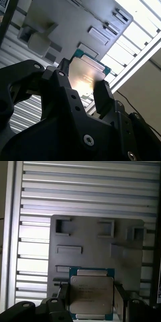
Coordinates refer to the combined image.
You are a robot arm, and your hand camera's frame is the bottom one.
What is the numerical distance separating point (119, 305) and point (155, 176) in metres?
0.349

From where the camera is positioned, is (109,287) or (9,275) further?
(9,275)

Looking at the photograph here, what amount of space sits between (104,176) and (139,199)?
0.322ft

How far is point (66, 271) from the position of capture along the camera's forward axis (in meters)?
0.368

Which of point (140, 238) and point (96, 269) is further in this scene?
point (140, 238)

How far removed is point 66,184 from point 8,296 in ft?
1.001

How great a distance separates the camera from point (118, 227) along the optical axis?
374 millimetres

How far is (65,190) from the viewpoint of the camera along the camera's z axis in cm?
37.7

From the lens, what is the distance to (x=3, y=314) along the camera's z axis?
9.3 cm

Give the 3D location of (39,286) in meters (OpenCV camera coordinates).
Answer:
(-0.098, 0.109, 0.384)

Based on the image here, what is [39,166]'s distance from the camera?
0.374 m

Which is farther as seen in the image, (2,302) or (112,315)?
(2,302)

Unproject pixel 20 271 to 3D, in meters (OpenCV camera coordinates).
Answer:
(-0.145, 0.072, 0.383)

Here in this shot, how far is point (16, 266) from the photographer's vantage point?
14.99 inches

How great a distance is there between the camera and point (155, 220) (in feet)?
1.245

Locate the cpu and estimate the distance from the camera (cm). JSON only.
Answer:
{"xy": [91, 297], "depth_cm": 15.8}

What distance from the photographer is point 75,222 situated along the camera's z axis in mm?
373

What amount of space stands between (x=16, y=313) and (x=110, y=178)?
0.356 metres
